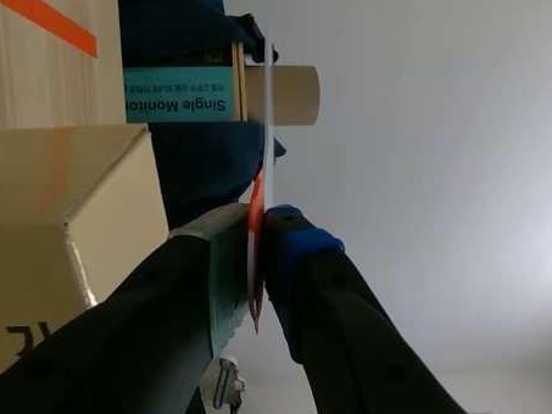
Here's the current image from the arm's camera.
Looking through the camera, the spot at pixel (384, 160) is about 132.3 cm away.
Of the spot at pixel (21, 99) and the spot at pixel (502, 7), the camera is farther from the spot at pixel (502, 7).
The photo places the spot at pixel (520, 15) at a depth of 99.9 cm.
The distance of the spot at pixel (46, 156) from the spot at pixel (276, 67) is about 46.4 cm.
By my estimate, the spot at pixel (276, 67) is 63.4 cm from the camera.
